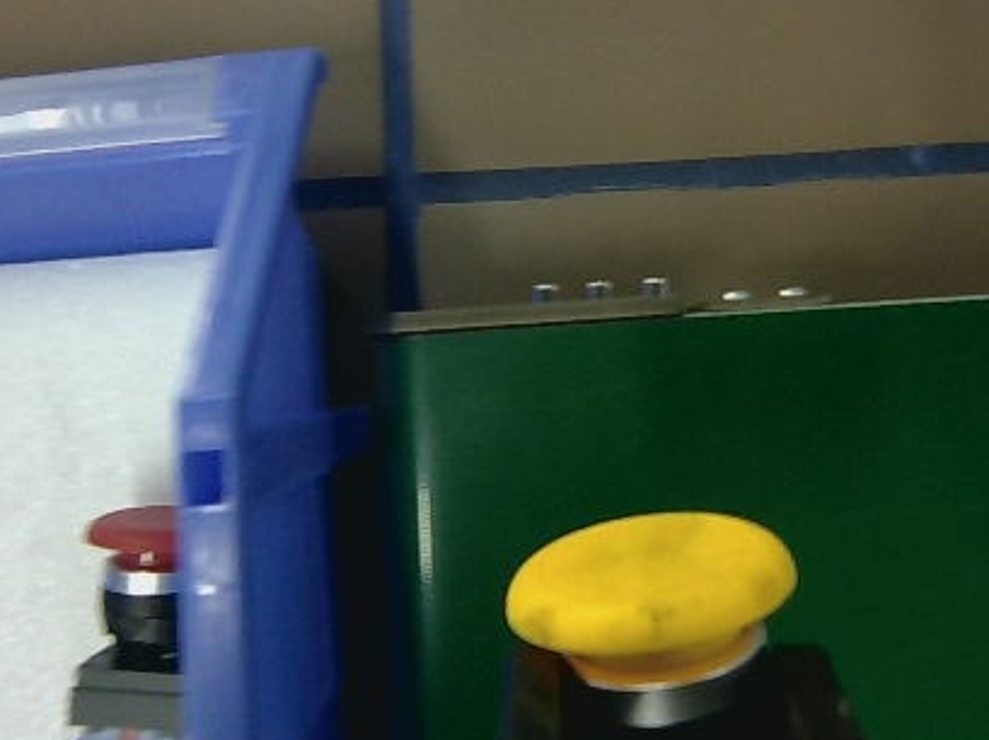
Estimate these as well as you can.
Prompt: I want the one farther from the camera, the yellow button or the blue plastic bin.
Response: the blue plastic bin

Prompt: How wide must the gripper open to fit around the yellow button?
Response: 3.8 cm

